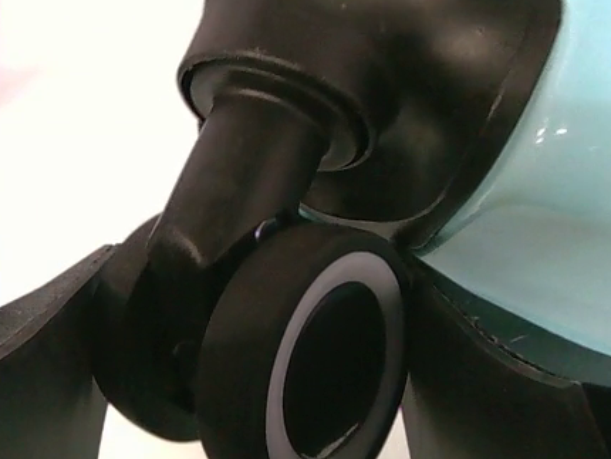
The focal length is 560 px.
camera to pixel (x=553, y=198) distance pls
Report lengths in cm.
The camera is 27.9 cm from pixel (x=553, y=198).
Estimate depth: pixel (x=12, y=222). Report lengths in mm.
Close to 317 mm.
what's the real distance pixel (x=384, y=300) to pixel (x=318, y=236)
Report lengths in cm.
About 1.7 cm.
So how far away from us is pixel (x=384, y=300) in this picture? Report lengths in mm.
Close to 106 mm.
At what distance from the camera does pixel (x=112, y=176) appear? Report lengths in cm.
Maybe 32.8 cm.
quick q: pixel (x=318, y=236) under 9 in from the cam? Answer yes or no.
yes
